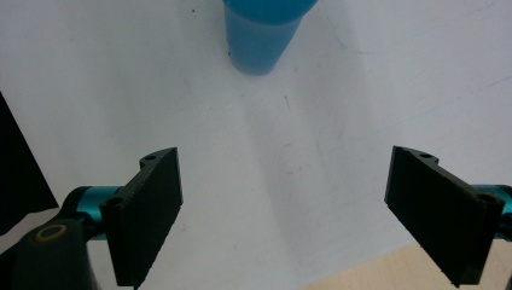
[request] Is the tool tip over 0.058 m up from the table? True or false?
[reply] True.
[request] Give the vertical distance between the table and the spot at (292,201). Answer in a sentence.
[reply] Its height is 0.000 m.
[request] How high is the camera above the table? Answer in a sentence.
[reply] The camera is at 0.246 m.
